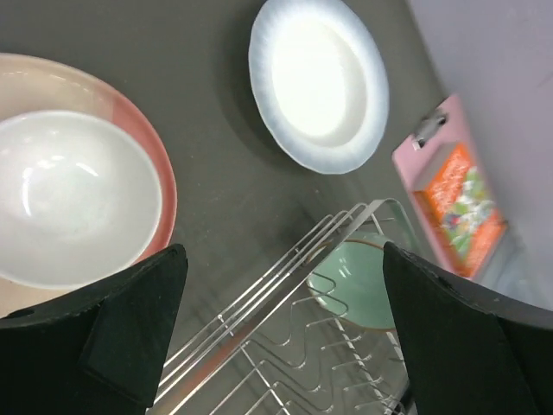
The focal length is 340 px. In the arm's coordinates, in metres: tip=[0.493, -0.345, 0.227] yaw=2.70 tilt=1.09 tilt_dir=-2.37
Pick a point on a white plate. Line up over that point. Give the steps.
White plate: pixel (317, 73)
Going straight down, the gripper lands at: (167, 247)
Gap right in the picture ≈ 0.162 m
Gap up in the picture ≈ 0.205 m
Picture right, in the arm's axes = (cos(yaw), sin(yaw)) = (cos(2.70), sin(2.70)) = (-0.904, 0.427)
Picture up, in the arm's axes = (-sin(yaw), cos(yaw)) = (-0.427, -0.904)
Move = gap right × picture right + gap up × picture up = 0.162 × (-0.904, 0.427) + 0.205 × (-0.427, -0.904) = (-0.234, -0.116) m
Target = tip + move = (0.493, -0.345) + (-0.234, -0.116) = (0.259, -0.461) m
Length of the move = √((-0.234)² + (-0.116)²) = 0.261 m
Lined up to begin with (within 0.02 m)? 0.261 ≥ 0.02, so no
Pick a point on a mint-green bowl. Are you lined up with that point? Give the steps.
Mint-green bowl: pixel (352, 267)
Going straight down, the gripper lands at: (167, 247)
Gap right in the picture ≈ 0.159 m
Gap up in the picture ≈ -0.020 m
Picture right, in the arm's axes = (cos(yaw), sin(yaw)) = (cos(2.70), sin(2.70)) = (-0.904, 0.427)
Picture up, in the arm's axes = (-sin(yaw), cos(yaw)) = (-0.427, -0.904)
Move = gap right × picture right + gap up × picture up = 0.159 × (-0.904, 0.427) + (-0.020) × (-0.427, -0.904) = (-0.135, 0.086) m
Target = tip + move = (0.493, -0.345) + (-0.135, 0.086) = (0.358, -0.259) m
Length of the move = √((-0.135)² + 0.086²) = 0.160 m
Lined up (within 0.02 m)? 0.160 ≥ 0.02, so no
